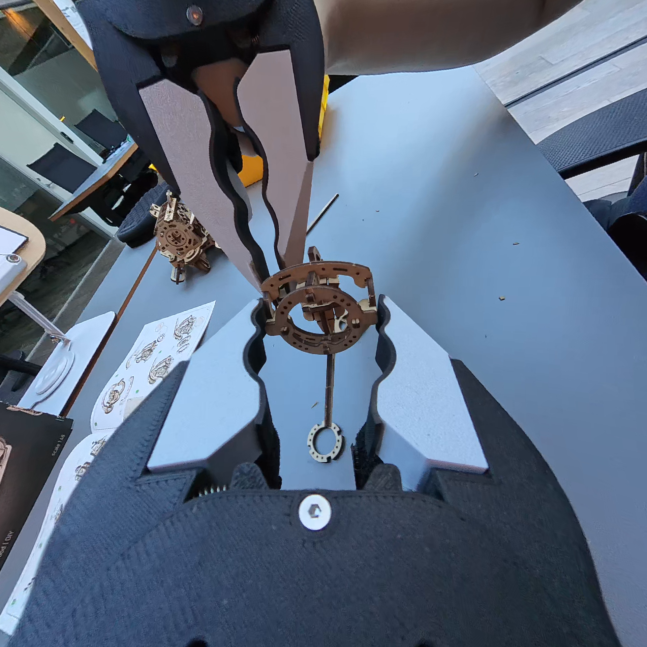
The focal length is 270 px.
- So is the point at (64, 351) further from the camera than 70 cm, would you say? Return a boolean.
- False
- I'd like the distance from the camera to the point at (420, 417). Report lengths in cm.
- 7.2 cm
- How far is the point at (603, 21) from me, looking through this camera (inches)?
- 55.8 in
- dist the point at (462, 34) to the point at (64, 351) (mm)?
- 667 mm
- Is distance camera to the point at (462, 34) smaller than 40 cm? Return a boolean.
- True
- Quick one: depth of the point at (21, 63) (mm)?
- 3742 mm
